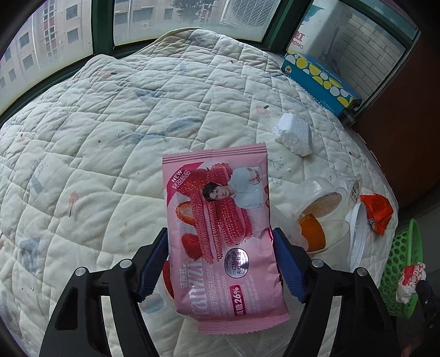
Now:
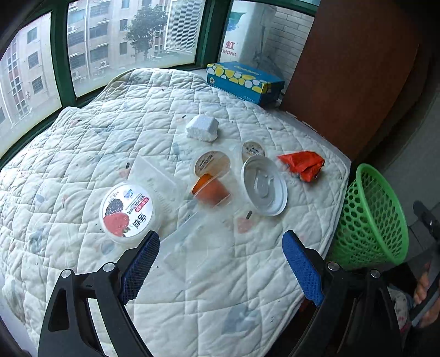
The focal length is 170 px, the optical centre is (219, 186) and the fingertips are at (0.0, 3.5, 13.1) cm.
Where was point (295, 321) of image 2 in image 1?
out of view
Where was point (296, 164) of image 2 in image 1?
[374, 211]
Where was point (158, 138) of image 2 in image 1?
[239, 130]
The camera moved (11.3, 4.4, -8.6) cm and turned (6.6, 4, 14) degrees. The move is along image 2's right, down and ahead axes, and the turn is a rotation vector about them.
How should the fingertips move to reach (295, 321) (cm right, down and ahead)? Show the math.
In image 1: out of view, so can't triangulate
Estimated depth ≈ 17.1 cm
Right of the camera ≈ 11.2 cm
Down from the camera ≈ 19.9 cm
Offset = (right, down, depth) − fingertips = (11.2, 19.9, 17.1) − (0.0, 3.5, 13.1) = (11.2, 16.4, 4.0) cm
Would the fingertips close on that exact spot? no
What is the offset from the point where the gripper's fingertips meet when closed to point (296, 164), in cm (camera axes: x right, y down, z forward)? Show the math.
In image 1: (374, 211)
Lens distortion: too large to triangulate
Estimated depth ≈ 30.2 cm
Right of the camera ≈ 15.0 cm
Down from the camera ≈ -4.3 cm
Offset = (right, down, depth) − fingertips = (15.0, -4.3, 30.2) − (0.0, 3.5, 13.1) = (15.0, -7.8, 17.1) cm
Would the fingertips close on that exact spot? no
